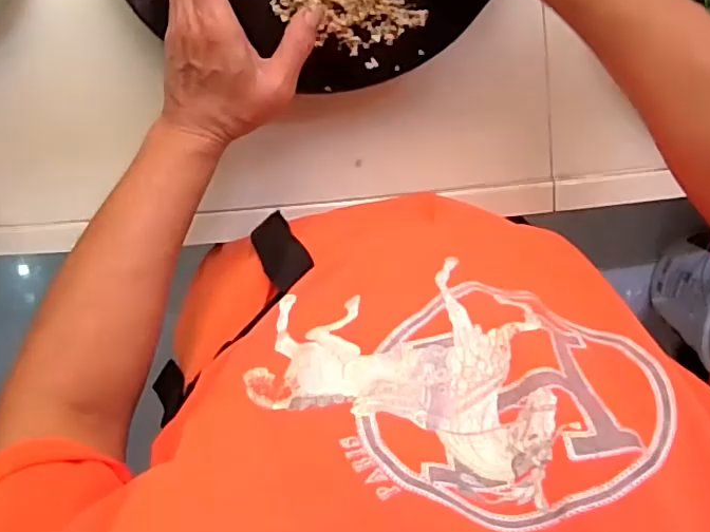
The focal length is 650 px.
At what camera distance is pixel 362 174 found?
0.58 metres

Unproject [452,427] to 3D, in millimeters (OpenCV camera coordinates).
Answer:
(43, 71, 276)

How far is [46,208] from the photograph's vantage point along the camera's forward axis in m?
0.58

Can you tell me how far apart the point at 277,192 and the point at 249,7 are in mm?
172

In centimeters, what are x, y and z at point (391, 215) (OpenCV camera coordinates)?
(2.5, -3.4, 43.8)

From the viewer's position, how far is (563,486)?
227 millimetres

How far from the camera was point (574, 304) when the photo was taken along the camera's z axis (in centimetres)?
35.8

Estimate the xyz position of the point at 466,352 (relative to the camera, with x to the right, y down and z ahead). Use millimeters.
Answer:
(54, 42, 311)

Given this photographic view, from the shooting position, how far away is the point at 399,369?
30.9 centimetres

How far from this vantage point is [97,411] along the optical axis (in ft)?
1.26

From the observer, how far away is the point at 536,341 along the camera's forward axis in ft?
1.00

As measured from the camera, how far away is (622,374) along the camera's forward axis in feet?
0.93

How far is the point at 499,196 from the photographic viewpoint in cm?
59.3
